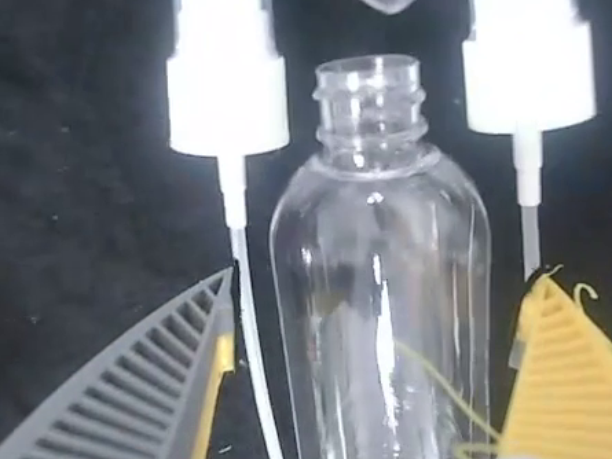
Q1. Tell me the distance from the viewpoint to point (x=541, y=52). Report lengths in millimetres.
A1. Its depth is about 118 millimetres.

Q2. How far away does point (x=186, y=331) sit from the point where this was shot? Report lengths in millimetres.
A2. That's 115 millimetres.

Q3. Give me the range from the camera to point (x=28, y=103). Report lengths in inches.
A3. 5.7 inches or so.

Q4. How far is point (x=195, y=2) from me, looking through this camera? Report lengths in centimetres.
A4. Estimated at 12.1 centimetres.

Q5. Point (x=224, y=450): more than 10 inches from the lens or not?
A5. No.

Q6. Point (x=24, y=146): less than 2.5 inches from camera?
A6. No.

